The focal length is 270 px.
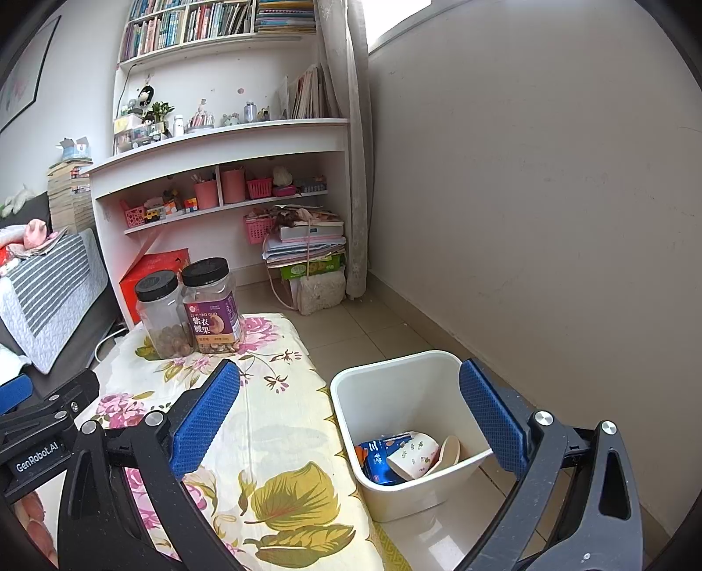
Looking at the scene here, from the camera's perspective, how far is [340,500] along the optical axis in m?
0.235

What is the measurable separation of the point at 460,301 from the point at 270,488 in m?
0.667

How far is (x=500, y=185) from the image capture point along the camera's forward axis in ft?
1.703

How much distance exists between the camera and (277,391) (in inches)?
15.52

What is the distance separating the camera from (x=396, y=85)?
0.738 m

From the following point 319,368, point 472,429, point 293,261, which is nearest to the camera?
point 472,429

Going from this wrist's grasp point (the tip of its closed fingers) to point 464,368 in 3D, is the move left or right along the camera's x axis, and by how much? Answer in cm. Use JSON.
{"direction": "right", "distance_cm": 4.6}

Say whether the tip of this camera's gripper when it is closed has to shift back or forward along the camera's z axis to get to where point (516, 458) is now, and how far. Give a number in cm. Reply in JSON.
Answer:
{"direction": "back", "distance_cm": 7.1}

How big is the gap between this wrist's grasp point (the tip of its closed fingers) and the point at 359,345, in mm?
800

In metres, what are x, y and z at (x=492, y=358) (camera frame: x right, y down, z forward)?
(0.379, 0.194, 0.643)

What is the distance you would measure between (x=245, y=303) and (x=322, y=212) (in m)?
0.552

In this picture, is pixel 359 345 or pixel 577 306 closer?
pixel 577 306

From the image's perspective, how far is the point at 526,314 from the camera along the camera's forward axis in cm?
52.3

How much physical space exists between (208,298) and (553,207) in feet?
2.212

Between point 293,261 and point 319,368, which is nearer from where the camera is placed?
point 319,368

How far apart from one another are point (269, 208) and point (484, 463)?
130.6cm

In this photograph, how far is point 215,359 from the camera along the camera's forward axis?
45.6 cm

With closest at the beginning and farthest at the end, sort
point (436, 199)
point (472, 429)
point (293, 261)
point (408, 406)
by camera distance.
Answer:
point (472, 429) → point (408, 406) → point (436, 199) → point (293, 261)

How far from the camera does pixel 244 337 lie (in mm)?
519

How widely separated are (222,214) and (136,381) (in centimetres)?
100.2

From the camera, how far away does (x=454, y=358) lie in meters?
0.441

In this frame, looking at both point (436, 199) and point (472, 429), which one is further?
point (436, 199)

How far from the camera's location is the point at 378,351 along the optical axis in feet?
2.879

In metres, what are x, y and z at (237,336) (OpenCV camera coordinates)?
(-0.218, 0.095, 0.478)

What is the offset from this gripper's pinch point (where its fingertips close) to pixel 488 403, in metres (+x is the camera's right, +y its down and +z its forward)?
(0.048, 0.005, -0.048)

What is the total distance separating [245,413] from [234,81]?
138.8cm

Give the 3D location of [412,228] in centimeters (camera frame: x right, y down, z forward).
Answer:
(20.4, -19.6, 88.3)
